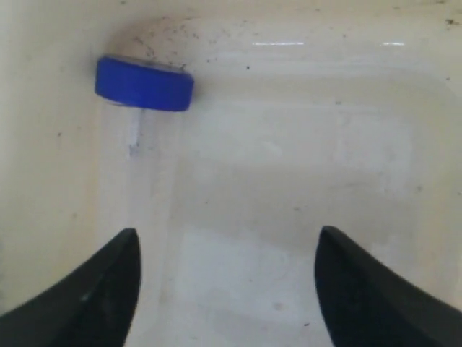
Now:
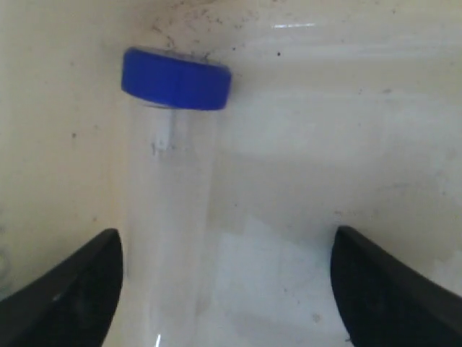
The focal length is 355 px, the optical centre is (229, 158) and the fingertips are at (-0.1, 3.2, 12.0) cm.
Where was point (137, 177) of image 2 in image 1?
[109, 175]
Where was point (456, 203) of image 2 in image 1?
[396, 198]
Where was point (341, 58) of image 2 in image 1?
[300, 72]
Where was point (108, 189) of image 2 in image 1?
[87, 186]
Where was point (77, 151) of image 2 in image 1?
[62, 150]
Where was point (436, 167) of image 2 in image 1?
[380, 169]
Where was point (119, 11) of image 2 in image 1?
[106, 25]
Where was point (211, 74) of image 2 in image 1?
[175, 80]
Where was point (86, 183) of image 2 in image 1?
[69, 180]
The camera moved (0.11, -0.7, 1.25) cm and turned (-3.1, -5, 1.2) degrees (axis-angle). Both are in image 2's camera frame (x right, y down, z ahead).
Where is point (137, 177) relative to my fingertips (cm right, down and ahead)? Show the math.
Same point in image 1: (109, 175)
Lens distortion: small
With the camera's turn undone = (109, 175) rotated by (3.1, 5, -1.2) degrees = (143, 158)
Shift in y = 158 - 177 = -19 px
Pixels from centre = 158 - 158 = 0 px
Depth = (focal length * move down - pixels from centre * move ahead) / shift = (355 * (-0.7) - 0 * 1.25) / (-19) = (-248.5 - 0) / (-19) = -248.5 / (-19) = 13.1 cm
Right of the camera = (x - centre x) * depth / focal length = (137 - 229) * 13.1 / 355 = -3.4 cm
Down from the camera = (y - centre y) * depth / focal length = (177 - 158) * 13.1 / 355 = 0.7 cm
From the fingertips = (right, down, depth) - fingertips = (-3.4, 0.7, 13.1) - (-0.1, 3.2, 12.0) = (-3.3, -2.5, 1.1) cm
Between the fingers? no
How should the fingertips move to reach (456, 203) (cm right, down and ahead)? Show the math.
Same point in image 1: (396, 198)
Lens distortion: small
With the camera's turn undone = (396, 198) rotated by (3.1, 5, -1.2) degrees = (435, 176)
Shift in y = 176 - 203 = -27 px
Pixels from centre = 176 - 158 = 18 px
Depth = (focal length * move down - pixels from centre * move ahead) / shift = (355 * (-0.7) - 18 * 1.25) / (-27) = (-248.5 - 22.5) / (-27) = -271 / (-27) = 10.0 cm
Right of the camera = (x - centre x) * depth / focal length = (456 - 229) * 10.0 / 355 = 6.4 cm
Down from the camera = (y - centre y) * depth / focal length = (203 - 158) * 10.0 / 355 = 1.3 cm
From the fingertips = (right, down, depth) - fingertips = (6.4, 1.3, 10.0) - (-0.1, 3.2, 12.0) = (6.5, -1.9, -2.0) cm
Between the fingers? no
